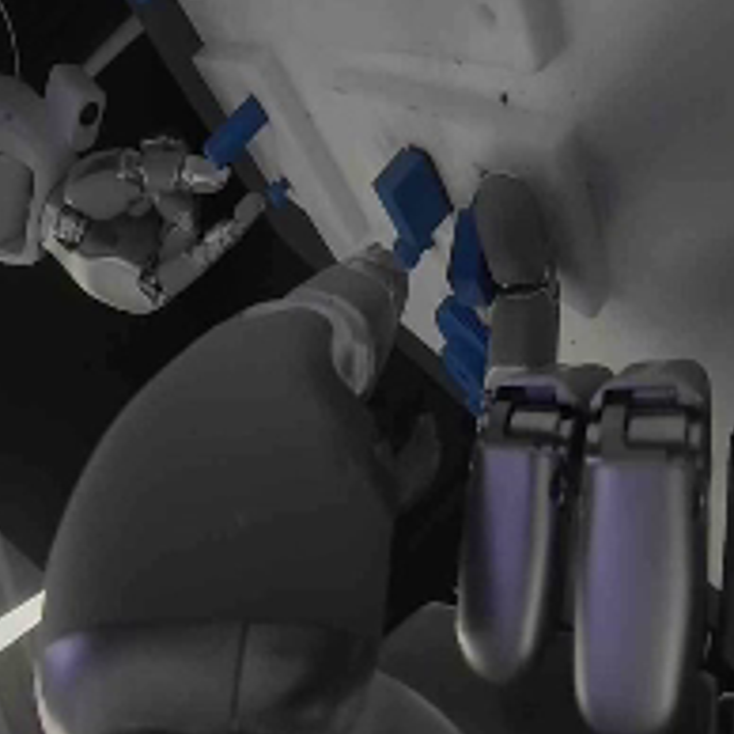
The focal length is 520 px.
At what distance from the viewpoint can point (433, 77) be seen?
13.2cm

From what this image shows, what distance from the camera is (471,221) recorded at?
0.418ft

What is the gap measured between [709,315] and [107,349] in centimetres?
154.0

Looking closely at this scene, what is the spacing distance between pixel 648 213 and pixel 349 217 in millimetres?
201

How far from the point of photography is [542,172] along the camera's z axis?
0.345 ft

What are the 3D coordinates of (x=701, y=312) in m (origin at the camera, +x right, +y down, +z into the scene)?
(0.077, -0.009, 0.102)

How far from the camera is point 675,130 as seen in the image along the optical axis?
0.252 ft

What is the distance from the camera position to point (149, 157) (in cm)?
33.3

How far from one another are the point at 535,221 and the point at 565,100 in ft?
0.085

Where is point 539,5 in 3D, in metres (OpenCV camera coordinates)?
(0.030, -0.052, 0.079)

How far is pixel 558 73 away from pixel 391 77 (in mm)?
70

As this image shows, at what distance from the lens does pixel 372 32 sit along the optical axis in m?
0.131

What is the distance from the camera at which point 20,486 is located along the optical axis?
4.798 feet

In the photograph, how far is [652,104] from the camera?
0.254ft

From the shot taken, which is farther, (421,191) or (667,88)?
(421,191)

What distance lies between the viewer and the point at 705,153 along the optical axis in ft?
0.243

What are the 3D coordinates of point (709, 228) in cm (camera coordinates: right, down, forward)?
(6.7, -2.1, 8.4)

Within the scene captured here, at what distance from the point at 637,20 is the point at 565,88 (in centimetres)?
2.6

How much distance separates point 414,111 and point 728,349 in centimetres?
9.7
